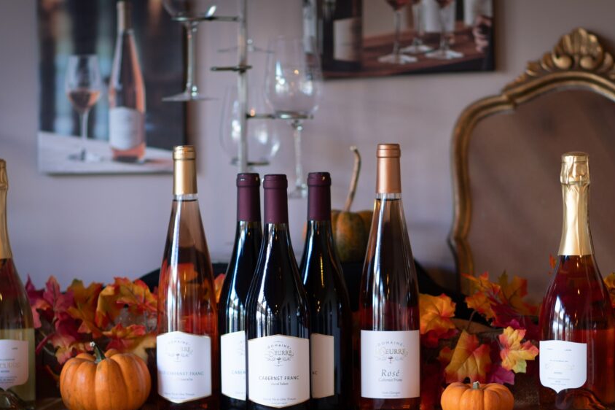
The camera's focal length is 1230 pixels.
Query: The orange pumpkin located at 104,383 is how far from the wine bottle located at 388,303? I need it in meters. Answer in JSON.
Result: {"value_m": 0.36}
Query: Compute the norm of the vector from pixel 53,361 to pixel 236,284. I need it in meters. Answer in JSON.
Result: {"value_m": 0.27}
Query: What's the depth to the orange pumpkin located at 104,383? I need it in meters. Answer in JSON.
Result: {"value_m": 1.51}
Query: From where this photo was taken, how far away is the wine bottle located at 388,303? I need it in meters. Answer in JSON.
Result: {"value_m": 1.51}
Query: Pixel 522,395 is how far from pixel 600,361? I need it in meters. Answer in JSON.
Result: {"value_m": 0.12}
